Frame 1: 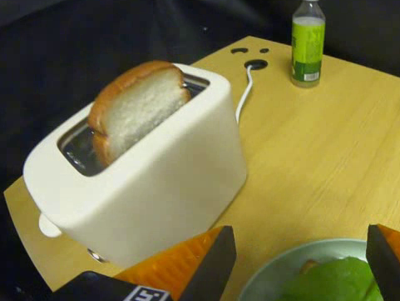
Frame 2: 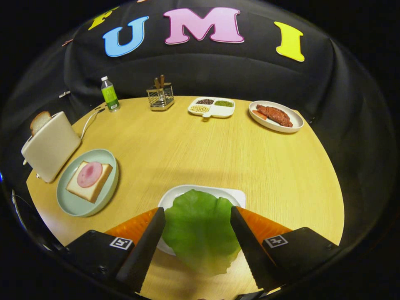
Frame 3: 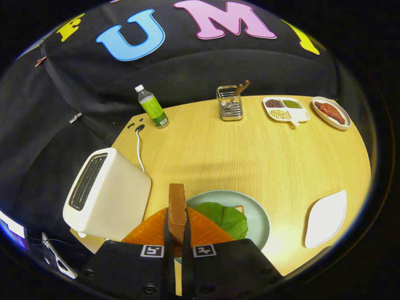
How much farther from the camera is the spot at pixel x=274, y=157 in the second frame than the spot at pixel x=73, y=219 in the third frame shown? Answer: 17.9 centimetres.
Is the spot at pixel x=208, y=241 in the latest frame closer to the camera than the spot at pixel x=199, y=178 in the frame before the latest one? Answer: Yep.
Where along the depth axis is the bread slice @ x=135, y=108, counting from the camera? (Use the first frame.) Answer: Around 20.5 centimetres.
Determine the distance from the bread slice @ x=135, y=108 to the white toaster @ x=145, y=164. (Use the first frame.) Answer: Around 5.1 centimetres.
